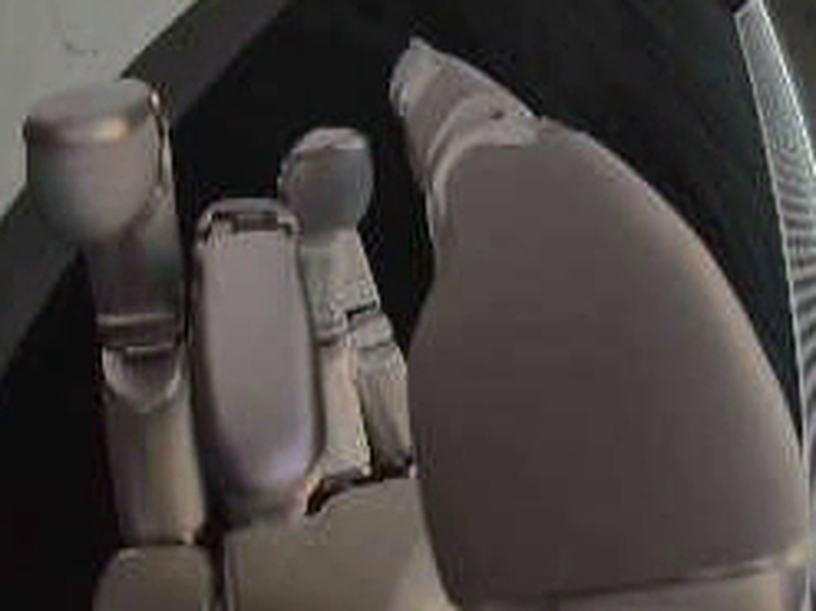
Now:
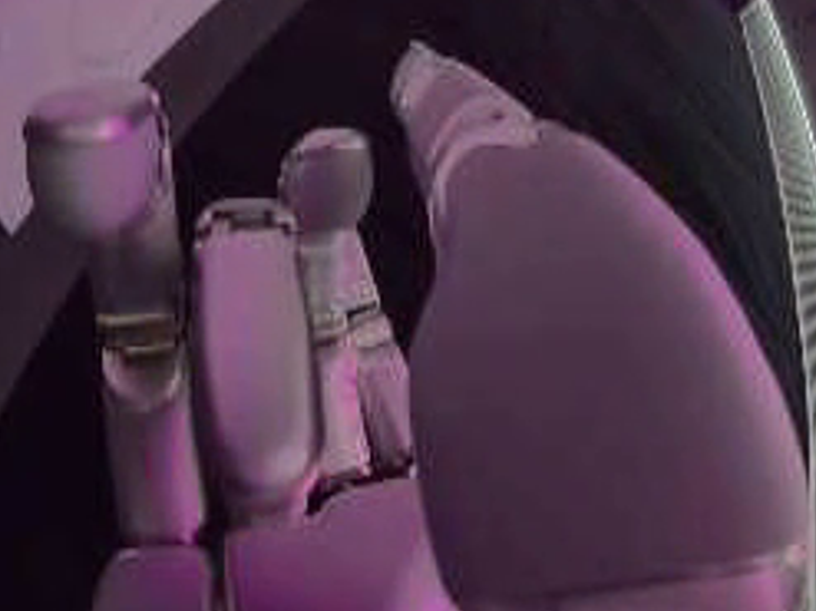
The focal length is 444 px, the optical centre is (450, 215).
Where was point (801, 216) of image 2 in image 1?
[794, 213]
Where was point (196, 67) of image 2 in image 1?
[183, 60]
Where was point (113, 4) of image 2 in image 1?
out of view
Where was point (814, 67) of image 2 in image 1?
[810, 70]
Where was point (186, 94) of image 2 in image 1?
[174, 86]
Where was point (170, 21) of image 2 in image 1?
[155, 11]
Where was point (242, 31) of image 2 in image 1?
[231, 24]
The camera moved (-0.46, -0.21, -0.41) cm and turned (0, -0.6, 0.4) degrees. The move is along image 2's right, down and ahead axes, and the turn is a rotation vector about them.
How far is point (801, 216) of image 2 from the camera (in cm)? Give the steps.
Same point in image 1: (794, 213)
Lens distortion: too large to triangulate
Estimated depth ≈ 139.3 cm
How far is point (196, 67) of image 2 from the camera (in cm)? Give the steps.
Same point in image 1: (183, 60)
Lens distortion: too large to triangulate
Estimated depth ≈ 27.1 cm
